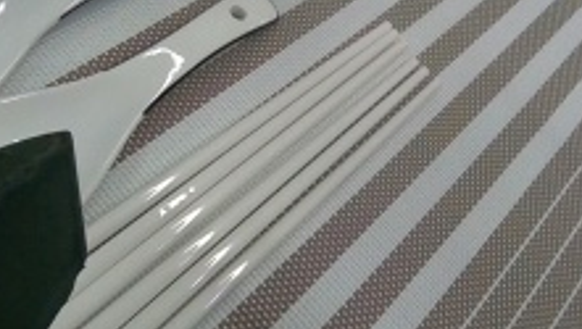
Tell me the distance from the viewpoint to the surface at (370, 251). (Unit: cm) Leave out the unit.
19.4
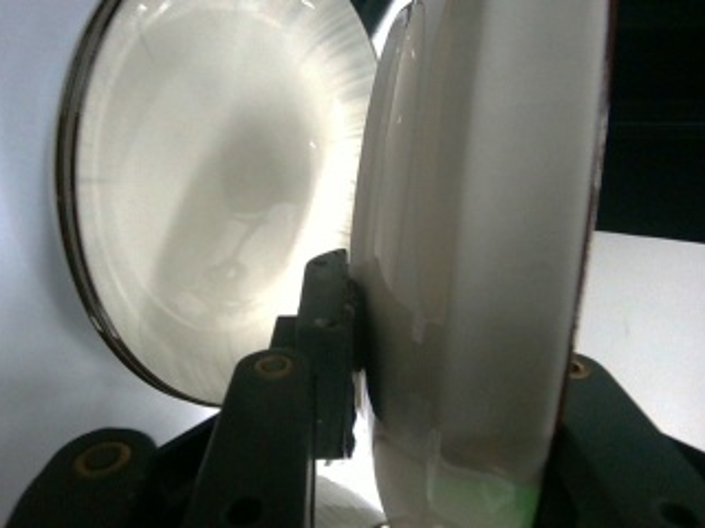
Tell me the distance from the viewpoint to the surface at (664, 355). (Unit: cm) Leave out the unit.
132.8
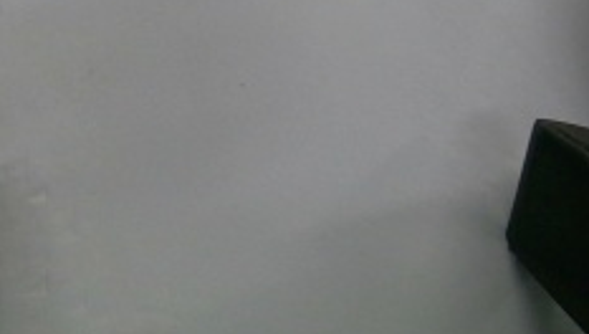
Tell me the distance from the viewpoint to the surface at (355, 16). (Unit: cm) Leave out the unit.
12.2
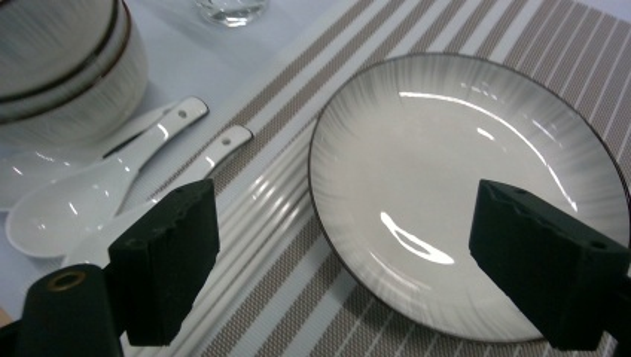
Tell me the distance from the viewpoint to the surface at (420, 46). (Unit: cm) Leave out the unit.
26.8
